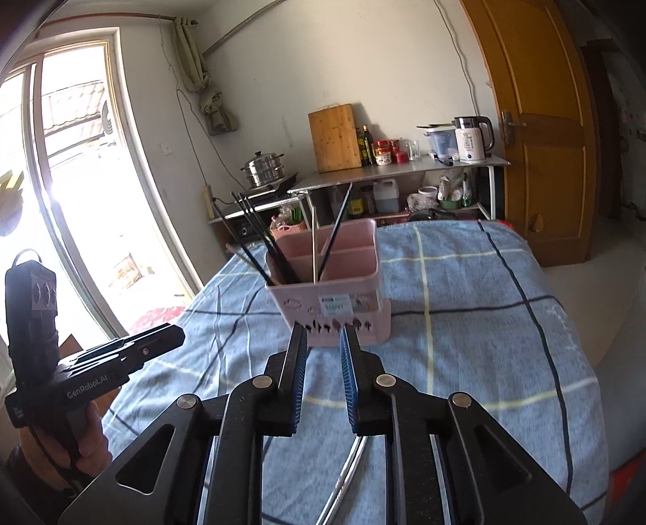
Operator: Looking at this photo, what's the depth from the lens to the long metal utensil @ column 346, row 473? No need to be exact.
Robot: 18 centimetres
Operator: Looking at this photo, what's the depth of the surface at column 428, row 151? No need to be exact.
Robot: 138 centimetres
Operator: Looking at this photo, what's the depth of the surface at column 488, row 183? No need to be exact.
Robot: 117 centimetres
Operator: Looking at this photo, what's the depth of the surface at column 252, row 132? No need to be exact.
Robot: 162 centimetres
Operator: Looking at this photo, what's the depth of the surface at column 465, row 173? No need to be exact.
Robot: 126 centimetres
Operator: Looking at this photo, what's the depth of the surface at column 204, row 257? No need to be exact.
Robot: 155 centimetres
